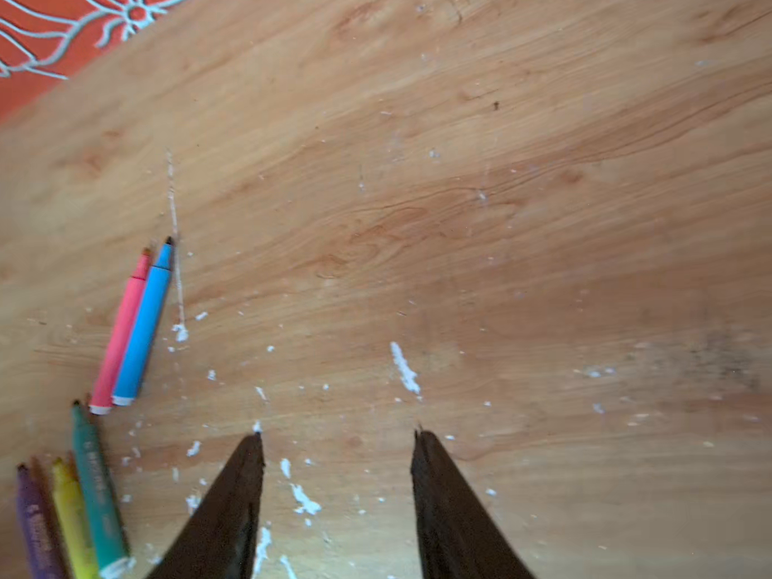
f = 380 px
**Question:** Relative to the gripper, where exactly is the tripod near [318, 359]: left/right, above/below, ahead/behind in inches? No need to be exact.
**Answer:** No tripod in view.

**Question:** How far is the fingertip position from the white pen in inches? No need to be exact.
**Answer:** Not found.

**Question:** How far are the fingers' ends from the green pen in inches? No need to be exact.
**Answer:** ~10in.

